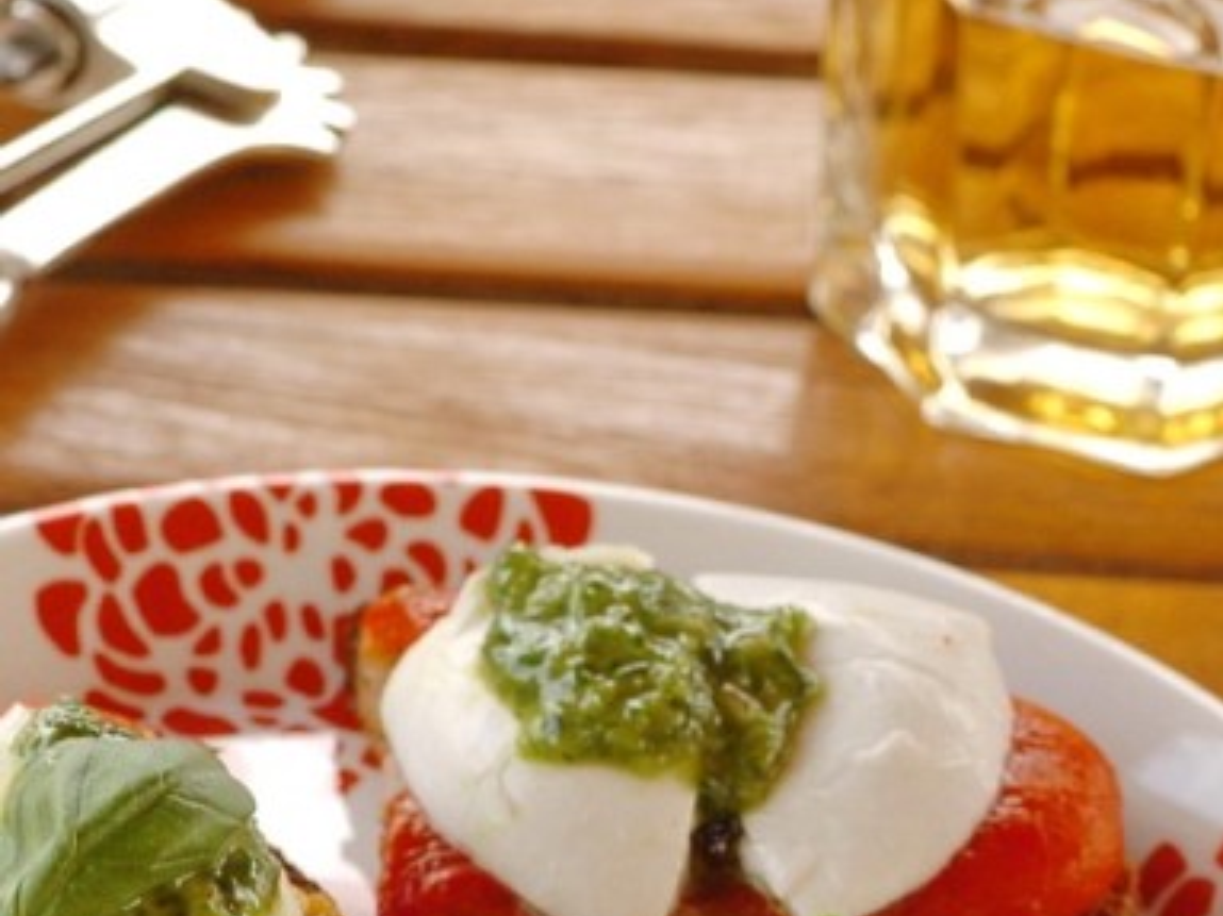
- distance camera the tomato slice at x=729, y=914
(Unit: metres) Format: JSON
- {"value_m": 0.607}
